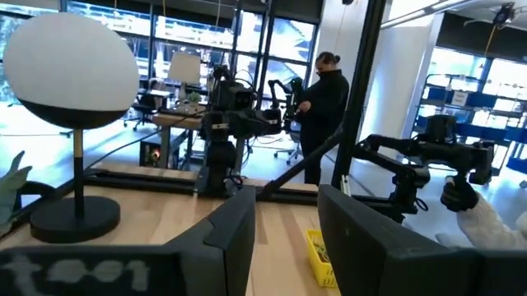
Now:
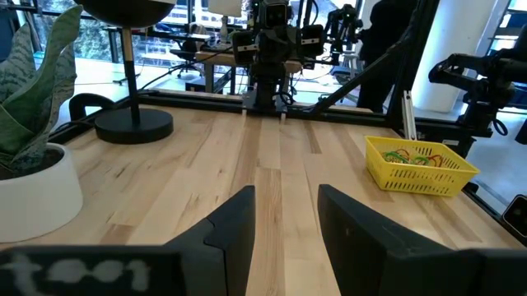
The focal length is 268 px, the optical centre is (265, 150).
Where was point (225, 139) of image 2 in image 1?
[173, 230]
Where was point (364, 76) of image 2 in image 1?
[308, 161]
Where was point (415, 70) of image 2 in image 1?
[350, 155]
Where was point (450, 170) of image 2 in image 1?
hidden
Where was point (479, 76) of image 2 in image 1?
[403, 157]
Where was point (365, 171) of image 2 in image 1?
[306, 264]
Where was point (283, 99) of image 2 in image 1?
[234, 181]
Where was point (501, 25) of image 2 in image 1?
[423, 96]
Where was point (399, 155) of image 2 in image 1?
hidden
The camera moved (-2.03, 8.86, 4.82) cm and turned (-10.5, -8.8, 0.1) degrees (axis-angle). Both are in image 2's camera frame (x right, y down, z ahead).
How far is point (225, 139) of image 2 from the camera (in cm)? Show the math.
In image 1: (173, 230)
Lens distortion: small
Corrected for the turn = (173, 230) rotated by (10.5, 8.8, -0.1) degrees = (220, 177)
Disparity in y = 177 - 139 = 38 px
Pixels from centre = 177 - 150 = 27 px
Depth = (focal length · move down - pixels from centre · move ahead) / disparity = (268 · 8.86 - 27 · 4.82) / 38 = (2374.48 - 130.14) / 38 = 2244.34 / 38 = 59.1 cm
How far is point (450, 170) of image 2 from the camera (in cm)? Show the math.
In image 1: hidden, so can't triangulate
Estimated depth ≈ 40.8 cm
